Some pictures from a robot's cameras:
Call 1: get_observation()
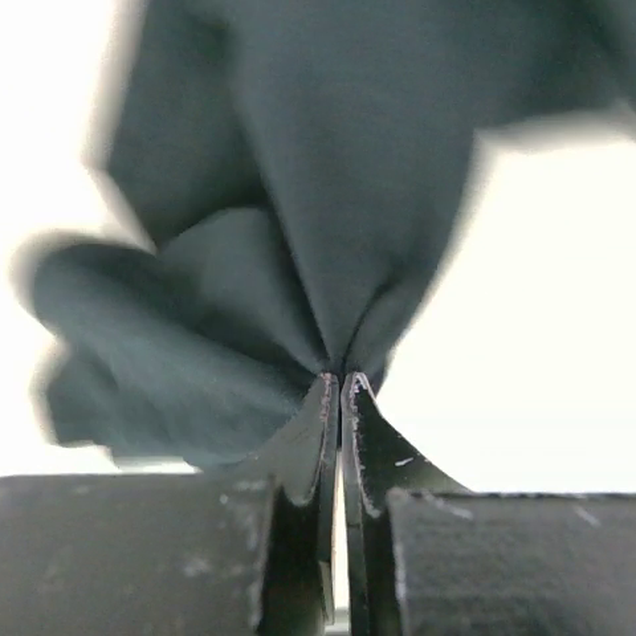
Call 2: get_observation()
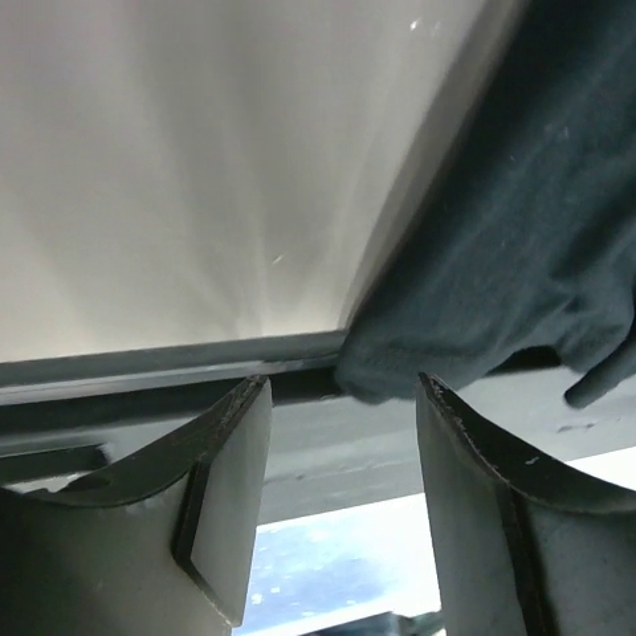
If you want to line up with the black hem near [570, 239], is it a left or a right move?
right
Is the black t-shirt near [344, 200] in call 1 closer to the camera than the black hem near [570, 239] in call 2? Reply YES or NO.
NO
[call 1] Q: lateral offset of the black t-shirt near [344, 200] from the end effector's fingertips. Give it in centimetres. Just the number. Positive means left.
-0.1
